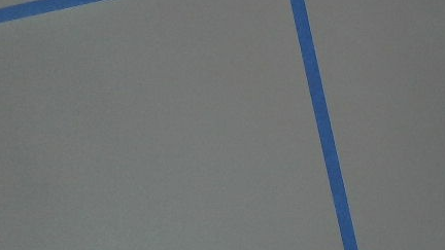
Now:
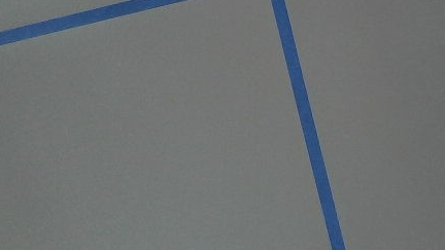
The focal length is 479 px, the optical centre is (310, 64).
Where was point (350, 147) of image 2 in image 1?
[366, 140]
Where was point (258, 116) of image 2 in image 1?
[269, 104]
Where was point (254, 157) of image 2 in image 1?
[265, 148]
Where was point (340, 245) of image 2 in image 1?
[352, 242]
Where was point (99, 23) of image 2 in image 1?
[104, 1]
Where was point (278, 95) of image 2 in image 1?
[291, 82]
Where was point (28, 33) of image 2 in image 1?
[29, 10]
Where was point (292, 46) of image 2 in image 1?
[307, 32]
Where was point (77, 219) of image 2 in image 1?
[78, 207]
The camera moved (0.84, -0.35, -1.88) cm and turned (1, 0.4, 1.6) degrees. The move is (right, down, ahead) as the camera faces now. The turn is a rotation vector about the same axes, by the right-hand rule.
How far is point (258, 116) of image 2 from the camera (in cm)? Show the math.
Same point in image 1: (269, 104)
Lens distortion: small
Corrected for the turn = (269, 104) rotated by (-1, -0.4, -1.6) degrees = (267, 114)
Shift in x = 267 - 258 = 9 px, too small to triangulate
Depth ≈ 35.0 cm
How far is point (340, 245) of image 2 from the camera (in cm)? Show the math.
Same point in image 1: (352, 242)
Lens distortion: small
Corrected for the turn = (352, 242) rotated by (-1, -0.4, -1.6) degrees = (354, 250)
Shift in x = 354 - 340 = 14 px
Pixels from centre = 354 - 310 = 44 px
Depth = (focal length * move right - pixels from centre * move ahead) / shift = (479 * 0.84 - 44 * (-1.88)) / 14 = (402.36 - (-82.72)) / 14 = 485.08 / 14 = 34.6 cm
